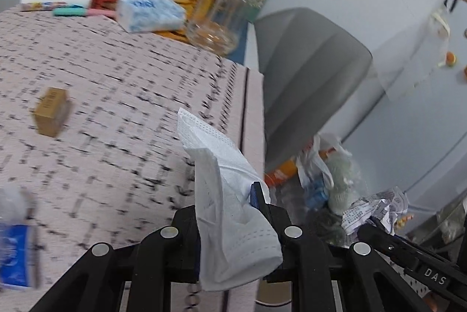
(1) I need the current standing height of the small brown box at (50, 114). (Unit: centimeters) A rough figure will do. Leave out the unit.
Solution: 3
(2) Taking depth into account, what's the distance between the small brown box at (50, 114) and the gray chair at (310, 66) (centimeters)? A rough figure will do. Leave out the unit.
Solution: 72
